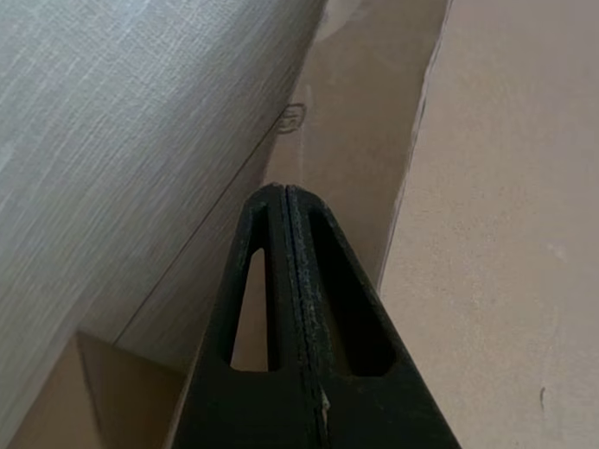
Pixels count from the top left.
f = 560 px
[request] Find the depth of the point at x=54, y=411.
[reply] About 20.7 cm.
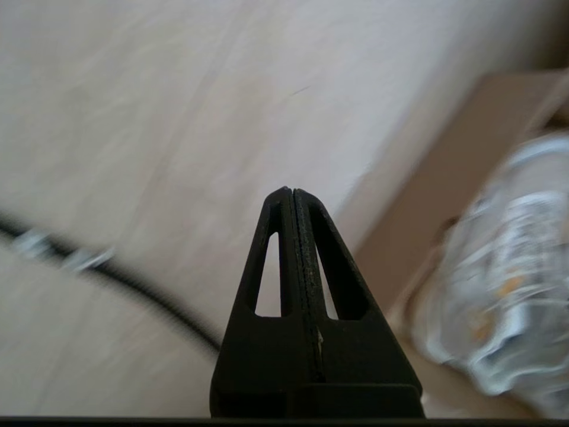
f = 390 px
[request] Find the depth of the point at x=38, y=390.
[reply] About 46.7 cm.
